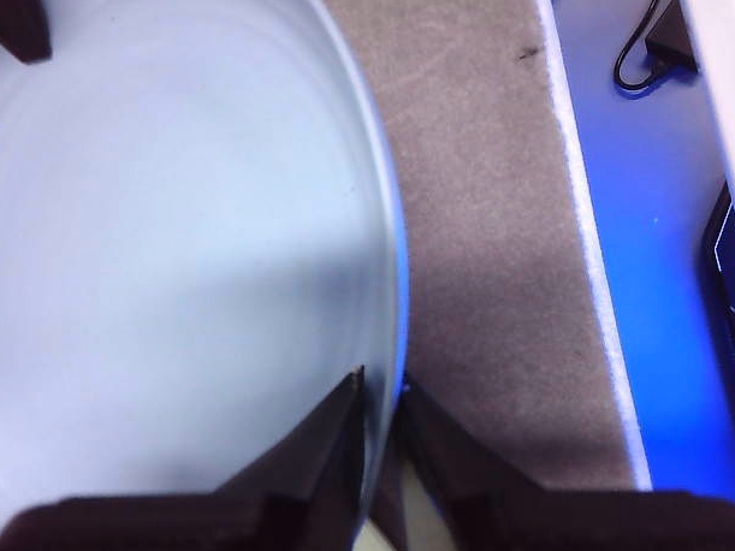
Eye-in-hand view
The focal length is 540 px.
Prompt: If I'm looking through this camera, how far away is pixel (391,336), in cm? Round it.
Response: Around 15 cm.

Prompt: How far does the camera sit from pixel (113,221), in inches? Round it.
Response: Around 8 in.

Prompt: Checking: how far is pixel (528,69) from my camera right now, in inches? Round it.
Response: Around 9 in.

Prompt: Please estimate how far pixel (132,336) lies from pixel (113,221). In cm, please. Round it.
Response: Around 4 cm.

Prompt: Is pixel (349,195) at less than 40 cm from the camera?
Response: Yes.

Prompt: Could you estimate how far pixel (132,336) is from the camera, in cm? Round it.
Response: Around 20 cm.

